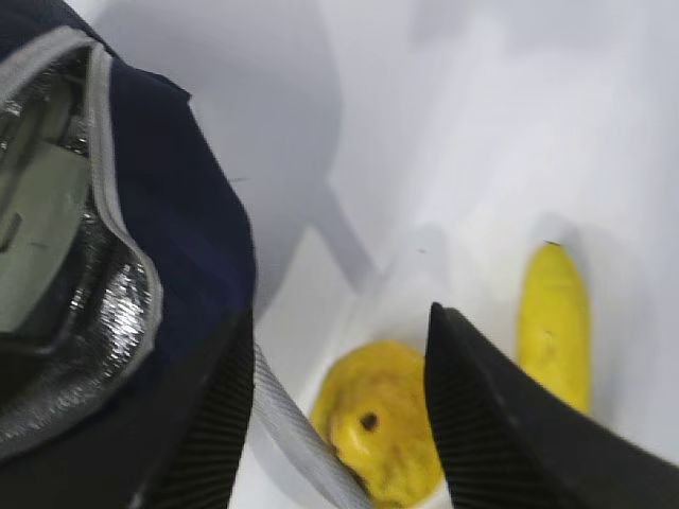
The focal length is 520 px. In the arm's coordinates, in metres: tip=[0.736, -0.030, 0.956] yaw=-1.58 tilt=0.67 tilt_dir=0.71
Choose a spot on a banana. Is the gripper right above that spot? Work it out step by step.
Banana: pixel (552, 330)
Where the gripper would land: (471, 302)
Error right in the image ≈ 0.036 m
Error up in the image ≈ -0.010 m
Image right, in the arm's axes = (cos(yaw), sin(yaw)) = (cos(-1.58), sin(-1.58)) = (-0.009, -1.000)
Image up, in the arm's axes = (-sin(yaw), cos(yaw)) = (1.000, -0.009)
Move = error right × image right + error up × image up = 0.036 × (-0.009, -1.000) + (-0.010) × (1.000, -0.009) = (-0.010, -0.036) m
New position = tip + move = (0.736, -0.030) + (-0.010, -0.036) = (0.726, -0.066) m
Distance to move = √((-0.010)² + (-0.036)²) = 0.037 m
Lined up (within 0.02 m)? 0.037 ≥ 0.02, so no
